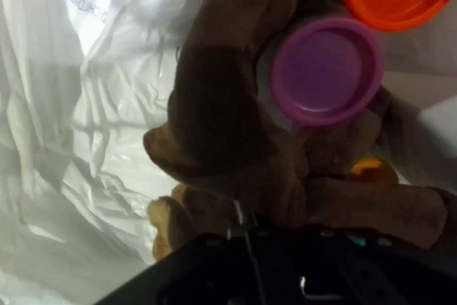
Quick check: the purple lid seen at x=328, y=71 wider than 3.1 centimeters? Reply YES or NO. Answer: YES
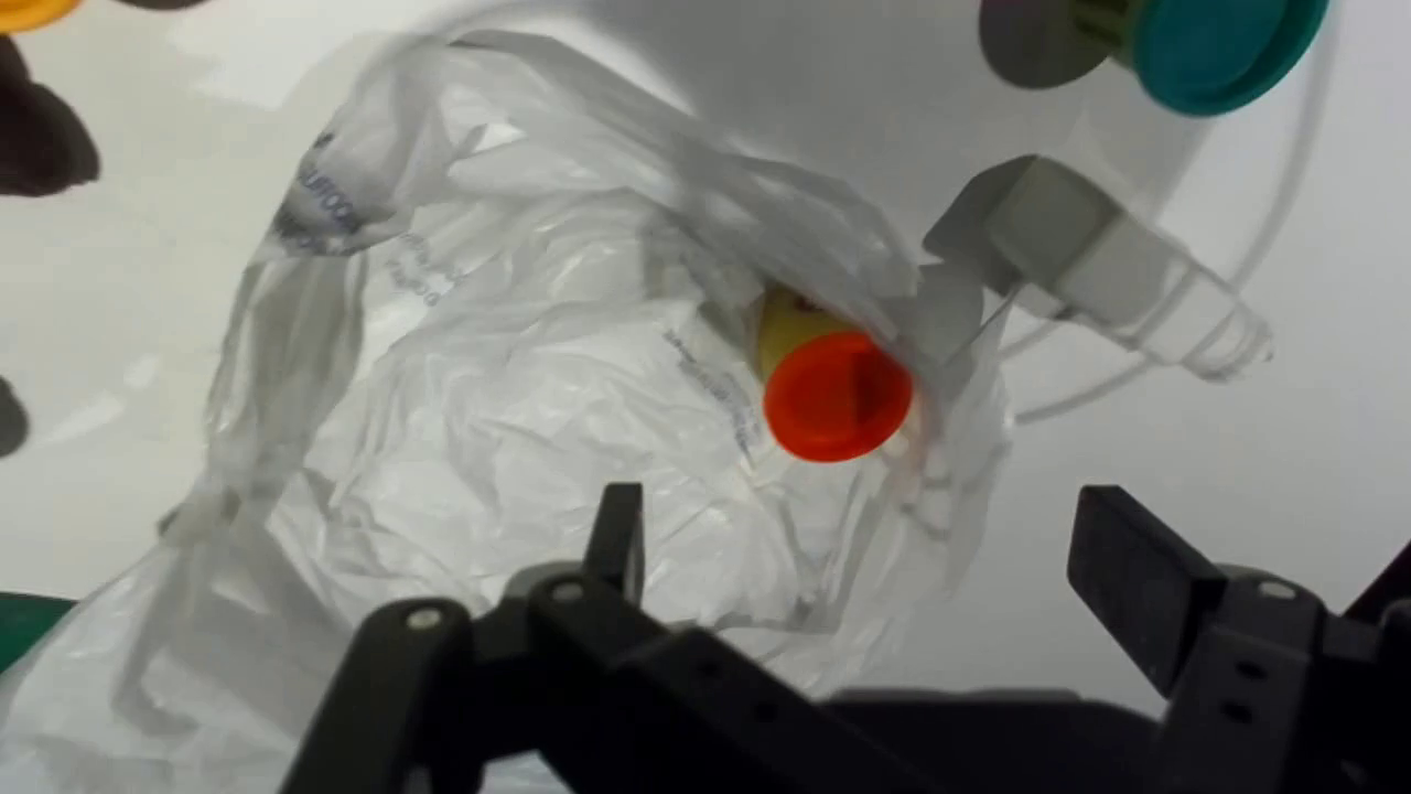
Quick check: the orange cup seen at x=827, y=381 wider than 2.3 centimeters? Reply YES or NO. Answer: YES
